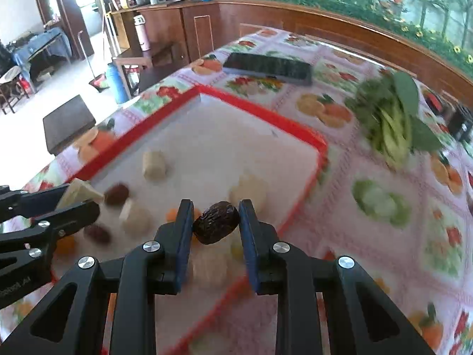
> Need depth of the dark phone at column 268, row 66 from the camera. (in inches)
Roughly 14.4 in from the viewpoint.
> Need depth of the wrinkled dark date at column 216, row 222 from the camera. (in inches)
Roughly 4.3 in from the viewpoint.
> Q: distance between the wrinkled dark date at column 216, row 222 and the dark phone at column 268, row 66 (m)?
Around 0.333 m.
